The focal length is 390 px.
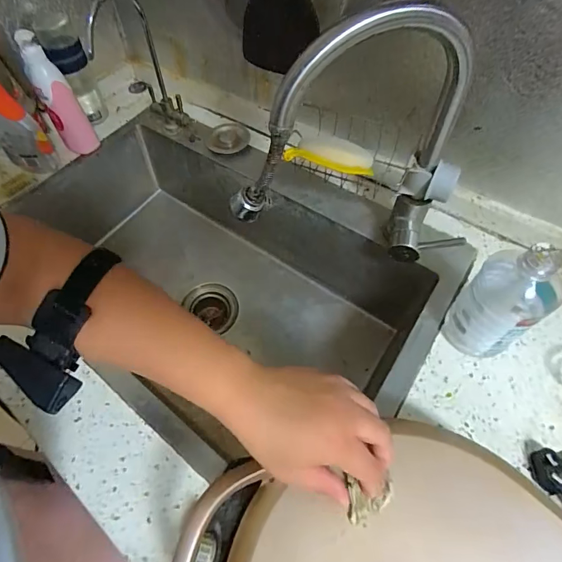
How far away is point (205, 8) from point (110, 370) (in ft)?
1.78

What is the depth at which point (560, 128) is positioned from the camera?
0.46 meters

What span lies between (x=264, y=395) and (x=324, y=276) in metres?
0.47

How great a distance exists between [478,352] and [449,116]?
0.937 ft

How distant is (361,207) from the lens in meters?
0.62

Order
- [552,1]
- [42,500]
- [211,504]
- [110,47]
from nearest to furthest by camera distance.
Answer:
[211,504] < [552,1] < [42,500] < [110,47]

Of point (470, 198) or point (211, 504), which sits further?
point (470, 198)

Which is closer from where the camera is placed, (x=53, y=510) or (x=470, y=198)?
(x=53, y=510)

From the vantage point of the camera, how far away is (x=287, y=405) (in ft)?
0.98

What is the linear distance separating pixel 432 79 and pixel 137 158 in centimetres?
52.0

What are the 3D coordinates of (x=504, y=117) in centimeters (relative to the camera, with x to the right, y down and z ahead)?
(27.3, -20.8, 48.3)

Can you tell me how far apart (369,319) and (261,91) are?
1.503 ft

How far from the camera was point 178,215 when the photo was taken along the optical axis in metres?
0.83

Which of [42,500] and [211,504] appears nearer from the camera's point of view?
[211,504]

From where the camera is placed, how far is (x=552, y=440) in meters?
0.47

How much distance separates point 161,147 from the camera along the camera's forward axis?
2.392 feet

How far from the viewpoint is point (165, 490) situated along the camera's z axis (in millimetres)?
439

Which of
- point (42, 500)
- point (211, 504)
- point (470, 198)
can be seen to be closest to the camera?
point (211, 504)

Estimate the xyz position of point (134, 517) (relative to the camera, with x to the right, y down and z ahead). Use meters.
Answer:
(-0.154, 0.234, 0.427)

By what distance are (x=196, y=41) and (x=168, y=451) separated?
2.050ft

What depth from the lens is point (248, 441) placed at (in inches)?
12.02

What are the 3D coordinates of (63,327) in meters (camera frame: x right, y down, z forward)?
(-0.169, 0.033, 0.291)

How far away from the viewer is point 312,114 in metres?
0.54
